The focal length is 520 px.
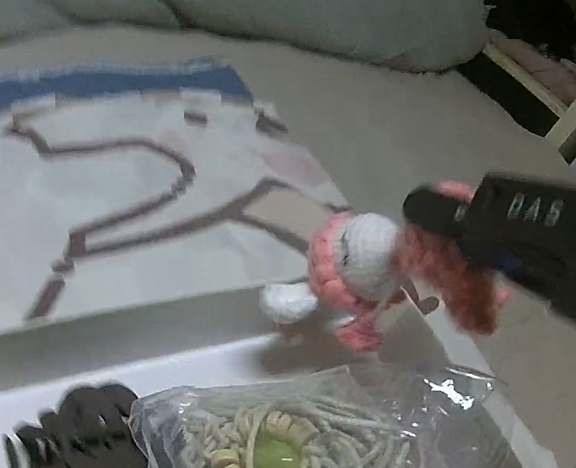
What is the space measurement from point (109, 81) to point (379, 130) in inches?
13.47

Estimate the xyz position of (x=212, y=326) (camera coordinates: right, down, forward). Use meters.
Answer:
(-0.043, 0.052, 0.290)

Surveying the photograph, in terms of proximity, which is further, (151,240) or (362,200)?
(362,200)

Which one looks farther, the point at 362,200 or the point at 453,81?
the point at 453,81

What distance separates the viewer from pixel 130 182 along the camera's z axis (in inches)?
15.01

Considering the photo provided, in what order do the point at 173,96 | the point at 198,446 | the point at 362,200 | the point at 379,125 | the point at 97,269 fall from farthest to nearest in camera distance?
the point at 379,125
the point at 362,200
the point at 173,96
the point at 97,269
the point at 198,446

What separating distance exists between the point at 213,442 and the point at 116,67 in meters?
0.493

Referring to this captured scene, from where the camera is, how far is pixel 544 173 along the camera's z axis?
83.5 centimetres

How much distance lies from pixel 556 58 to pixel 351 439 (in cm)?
120.5

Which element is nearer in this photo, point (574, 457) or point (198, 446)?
point (198, 446)

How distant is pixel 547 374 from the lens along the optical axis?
0.454 metres

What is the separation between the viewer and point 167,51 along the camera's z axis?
0.598 m

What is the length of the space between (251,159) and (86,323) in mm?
253

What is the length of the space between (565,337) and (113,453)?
50.6cm

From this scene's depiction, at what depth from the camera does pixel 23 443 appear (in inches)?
7.26

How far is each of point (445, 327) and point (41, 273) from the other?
282 millimetres

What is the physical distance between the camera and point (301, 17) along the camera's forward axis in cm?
75.1

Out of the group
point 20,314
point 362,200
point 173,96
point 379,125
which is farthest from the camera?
point 379,125

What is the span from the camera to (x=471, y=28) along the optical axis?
971 millimetres

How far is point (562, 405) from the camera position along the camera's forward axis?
1.412 feet

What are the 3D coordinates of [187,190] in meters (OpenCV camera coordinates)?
(-0.076, -0.035, 0.397)

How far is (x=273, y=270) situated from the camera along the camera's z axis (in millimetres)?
370

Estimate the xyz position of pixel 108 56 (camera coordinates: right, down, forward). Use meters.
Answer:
(-0.195, -0.208, 0.540)
